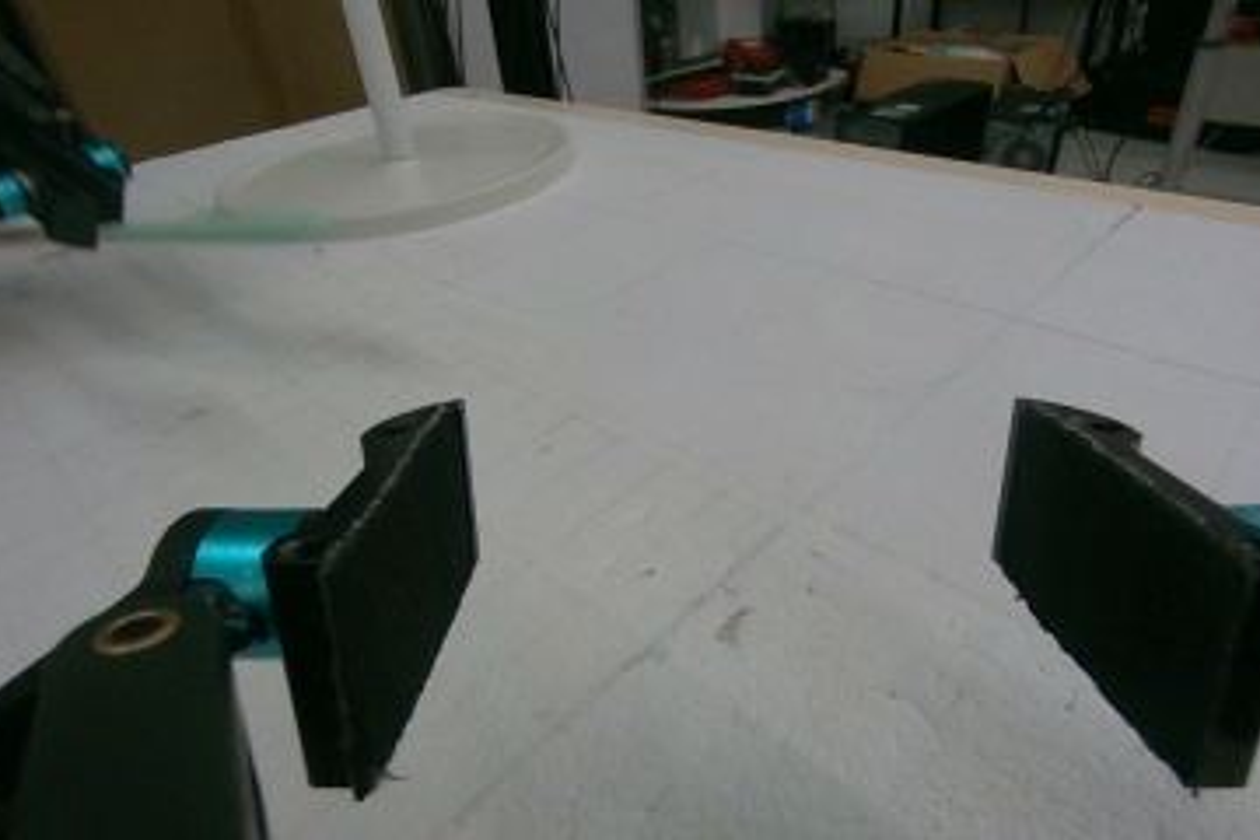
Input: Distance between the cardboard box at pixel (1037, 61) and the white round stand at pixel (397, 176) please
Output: 89.6 inches
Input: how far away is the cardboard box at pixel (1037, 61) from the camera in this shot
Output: 84.3 inches
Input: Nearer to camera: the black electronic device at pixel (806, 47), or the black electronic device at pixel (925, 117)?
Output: the black electronic device at pixel (925, 117)
